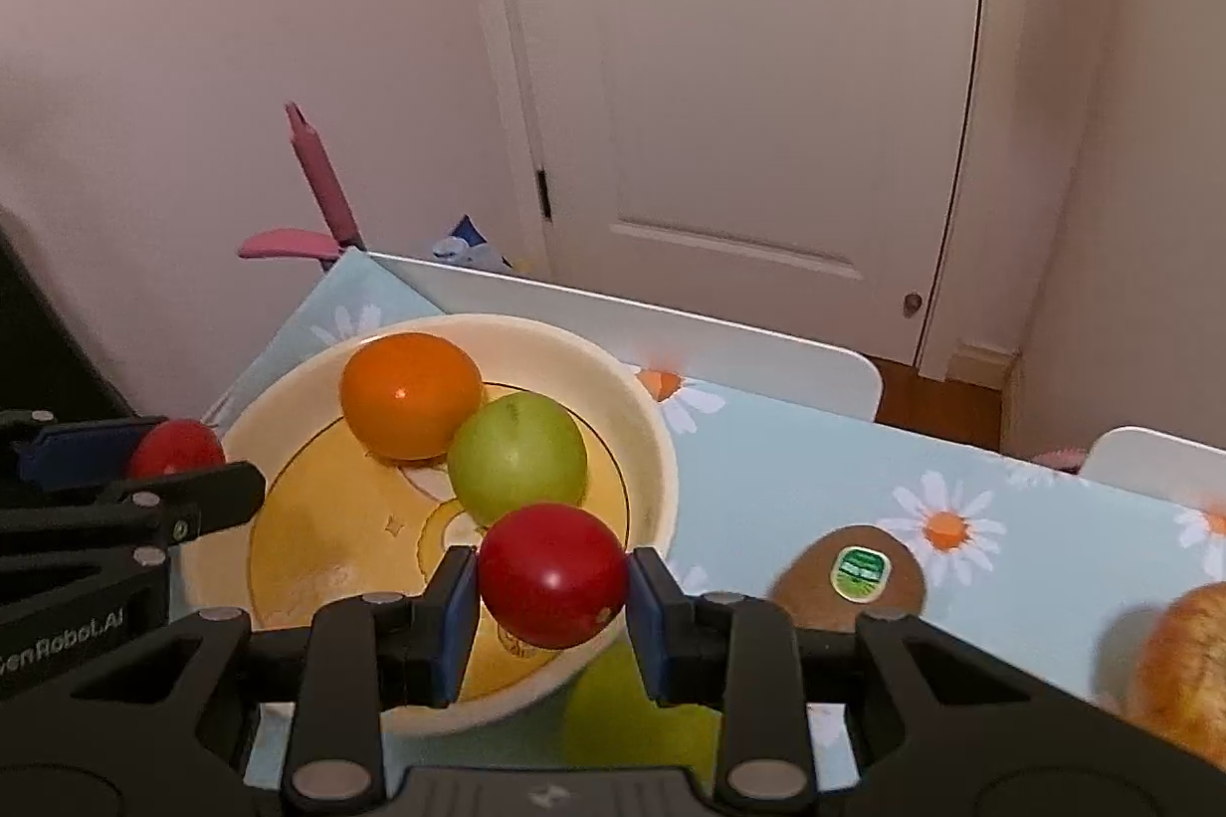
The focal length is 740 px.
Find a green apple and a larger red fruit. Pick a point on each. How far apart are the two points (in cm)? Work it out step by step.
Green apple: pixel (516, 453), depth ≈ 26.4 cm
Larger red fruit: pixel (549, 565), depth ≈ 13.1 cm
Offset across the image ≈ 1.4 cm
Depth offset = 26.4 - 13.1 = 13.3 cm
Total distance = √(offset across the image² + depth offset²) = √(1.4² + 13.3²) = 13.4 cm
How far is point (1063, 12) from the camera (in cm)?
74.0
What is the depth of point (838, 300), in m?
1.29
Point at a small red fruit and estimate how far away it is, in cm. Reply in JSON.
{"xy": [179, 444], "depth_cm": 18.9}
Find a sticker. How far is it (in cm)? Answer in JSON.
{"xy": [860, 574], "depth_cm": 22.4}
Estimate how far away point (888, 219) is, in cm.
112.8
